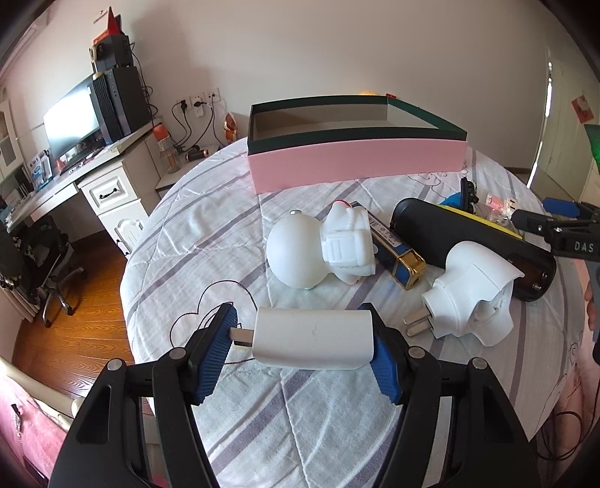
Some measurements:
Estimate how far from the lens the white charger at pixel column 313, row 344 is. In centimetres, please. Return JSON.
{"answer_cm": 8.8}
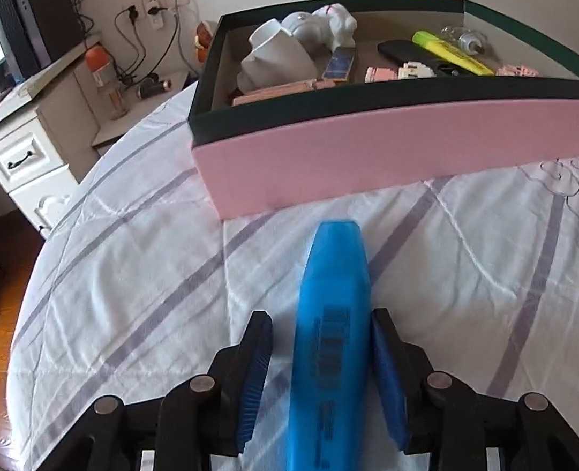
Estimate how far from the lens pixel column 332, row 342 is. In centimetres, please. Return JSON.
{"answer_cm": 10.0}
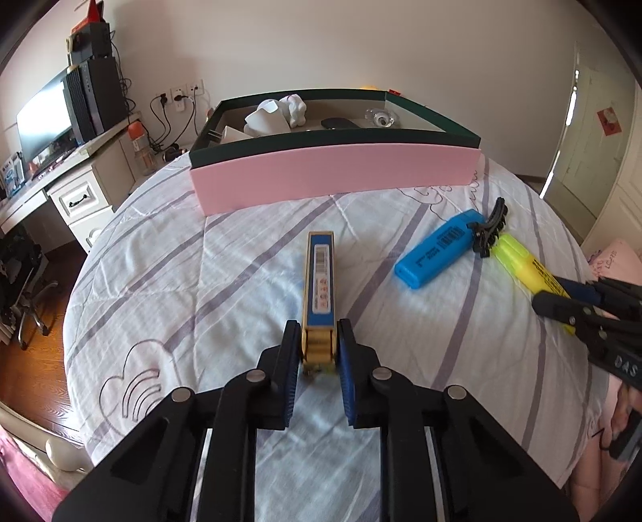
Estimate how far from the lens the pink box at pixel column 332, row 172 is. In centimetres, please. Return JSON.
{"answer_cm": 19.5}
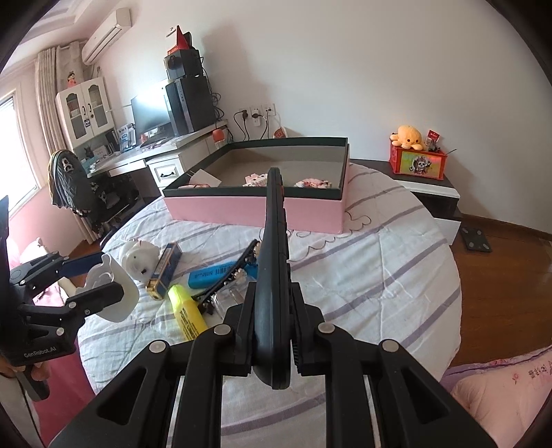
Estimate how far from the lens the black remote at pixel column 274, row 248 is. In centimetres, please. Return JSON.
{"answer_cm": 9.9}
